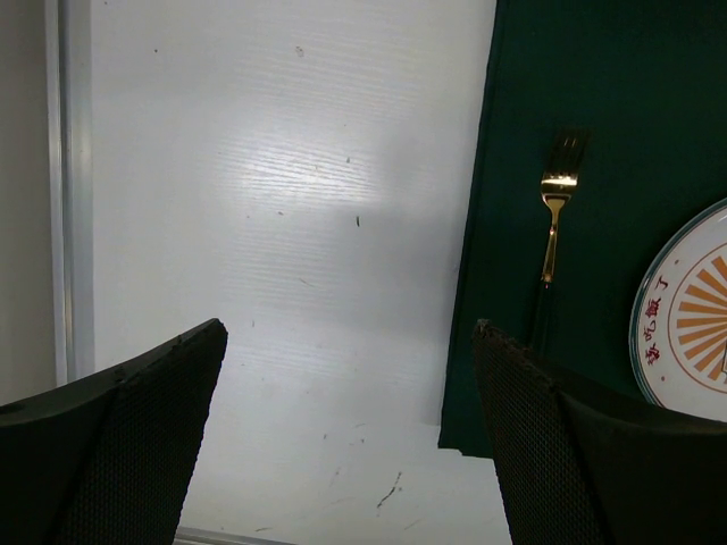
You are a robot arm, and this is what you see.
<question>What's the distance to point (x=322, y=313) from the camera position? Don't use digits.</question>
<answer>Fourteen inches</answer>
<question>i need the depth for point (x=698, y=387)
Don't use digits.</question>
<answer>Thirteen inches</answer>
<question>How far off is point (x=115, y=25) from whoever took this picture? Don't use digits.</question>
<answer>Thirteen inches</answer>
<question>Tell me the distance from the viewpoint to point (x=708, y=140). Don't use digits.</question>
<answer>Twelve inches</answer>
